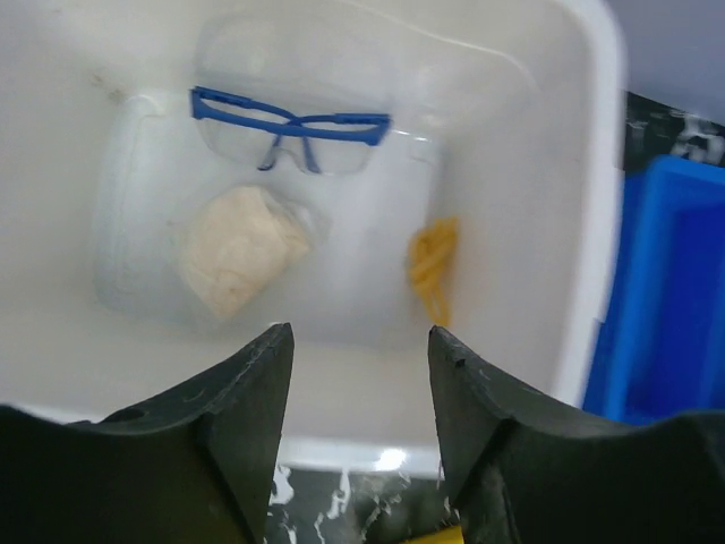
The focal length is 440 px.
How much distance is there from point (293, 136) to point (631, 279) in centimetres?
25.8

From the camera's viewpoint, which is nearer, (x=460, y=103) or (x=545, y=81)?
(x=545, y=81)

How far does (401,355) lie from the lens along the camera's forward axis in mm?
364

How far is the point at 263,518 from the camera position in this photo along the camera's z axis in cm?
11.0

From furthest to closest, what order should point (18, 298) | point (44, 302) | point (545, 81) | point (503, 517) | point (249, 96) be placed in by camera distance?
point (249, 96), point (44, 302), point (18, 298), point (545, 81), point (503, 517)

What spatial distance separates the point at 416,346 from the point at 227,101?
0.242 m

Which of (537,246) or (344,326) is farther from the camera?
(344,326)

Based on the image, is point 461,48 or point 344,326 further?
point 344,326

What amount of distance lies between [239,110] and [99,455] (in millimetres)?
339

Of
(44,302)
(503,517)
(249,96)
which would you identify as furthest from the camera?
(249,96)

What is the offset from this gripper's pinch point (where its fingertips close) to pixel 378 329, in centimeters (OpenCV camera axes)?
(1.4, 2.4, 21.4)

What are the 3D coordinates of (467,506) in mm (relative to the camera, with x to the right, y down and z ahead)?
(22, 49, 94)

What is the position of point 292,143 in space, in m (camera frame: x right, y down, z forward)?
(-0.057, -0.106, 0.354)

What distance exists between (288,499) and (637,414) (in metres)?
0.295

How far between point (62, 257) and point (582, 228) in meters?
0.328

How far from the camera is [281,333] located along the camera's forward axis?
0.133 m

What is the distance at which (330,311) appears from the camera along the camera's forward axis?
1.183 feet

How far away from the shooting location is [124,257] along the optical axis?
0.348m

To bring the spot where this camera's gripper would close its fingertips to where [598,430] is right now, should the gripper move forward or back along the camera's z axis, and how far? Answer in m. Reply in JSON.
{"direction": "back", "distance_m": 0.085}

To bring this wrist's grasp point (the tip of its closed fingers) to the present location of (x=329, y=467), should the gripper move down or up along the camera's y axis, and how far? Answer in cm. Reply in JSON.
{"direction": "down", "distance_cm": 6.2}

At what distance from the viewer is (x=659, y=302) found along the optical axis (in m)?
0.381

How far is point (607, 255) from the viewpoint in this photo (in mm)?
195

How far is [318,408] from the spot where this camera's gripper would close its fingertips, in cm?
9.9

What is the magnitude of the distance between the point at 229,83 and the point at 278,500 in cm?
33.0

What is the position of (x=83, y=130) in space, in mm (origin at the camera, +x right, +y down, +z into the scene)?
(-200, -103, 311)

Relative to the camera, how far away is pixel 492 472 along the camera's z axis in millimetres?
76

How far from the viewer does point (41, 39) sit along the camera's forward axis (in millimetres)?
256
